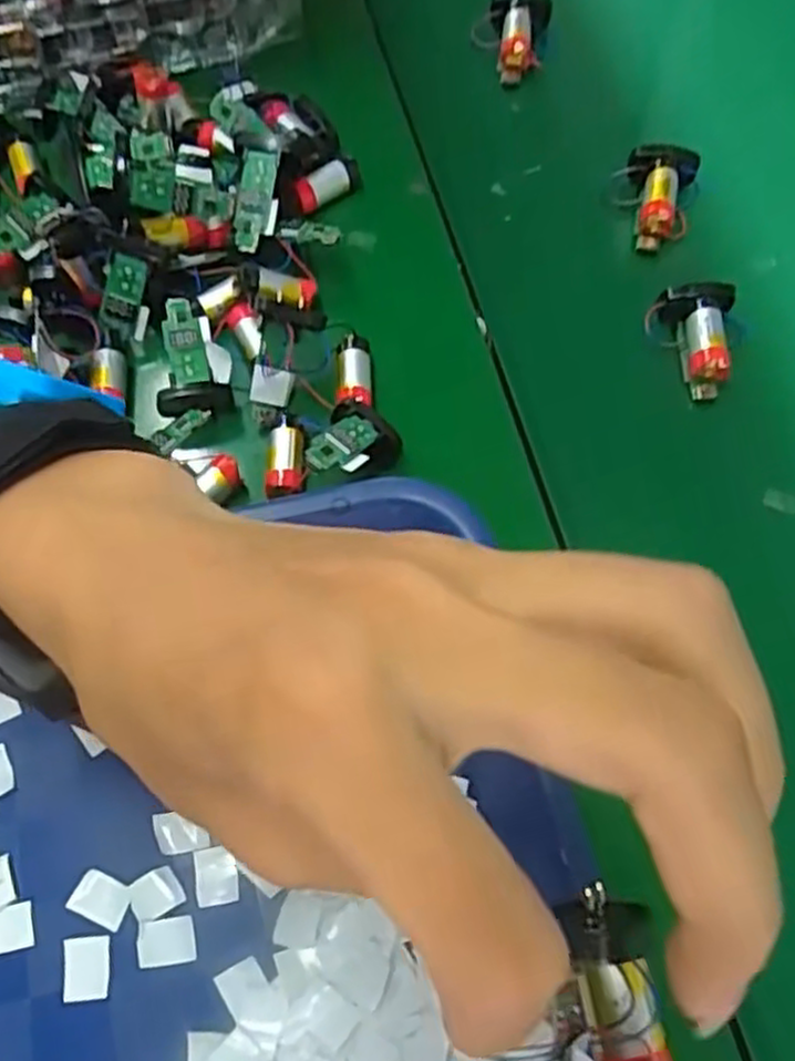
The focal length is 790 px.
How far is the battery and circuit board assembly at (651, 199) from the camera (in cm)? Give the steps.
Edges: (653, 143), (653, 255)
Actual size ~ 5.5 cm
Size in the image = 255 - 143 = 112 px
Distance from the camera = focal length * actual size / size in the image = 790 * 5.5 / 112 = 38.8 cm
